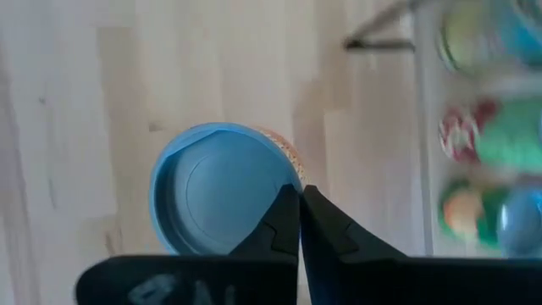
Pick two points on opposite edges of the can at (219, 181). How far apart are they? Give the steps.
Physical span ≈ 6.2 cm
Opposite edges: (157, 235), (270, 137)
Apparent span = √((270 - 157)² + (235 - 137)²) = 150 px
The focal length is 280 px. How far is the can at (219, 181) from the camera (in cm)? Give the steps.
Depth = focal length · physical span / apparent span = 280 · 6.2 / 150 = 11.6 cm
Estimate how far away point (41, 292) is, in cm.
32.7
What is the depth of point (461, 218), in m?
0.25
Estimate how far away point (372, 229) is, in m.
0.43
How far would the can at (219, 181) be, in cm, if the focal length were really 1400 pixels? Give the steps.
Depth = focal length · physical span / apparent span = 1400 · 6.2 / 150 = 57.9 cm
